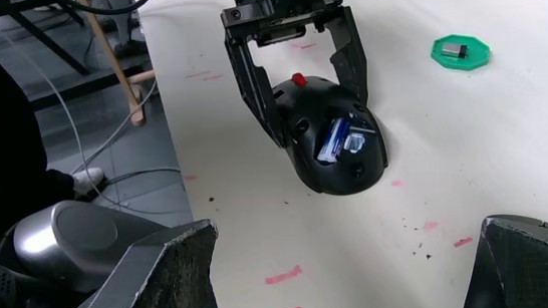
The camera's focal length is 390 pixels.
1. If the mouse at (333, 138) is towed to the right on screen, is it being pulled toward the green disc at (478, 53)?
Yes.
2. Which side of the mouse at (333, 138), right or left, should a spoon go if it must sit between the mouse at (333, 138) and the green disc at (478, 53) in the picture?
Right.
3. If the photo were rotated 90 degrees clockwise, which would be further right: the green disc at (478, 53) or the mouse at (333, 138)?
The green disc.
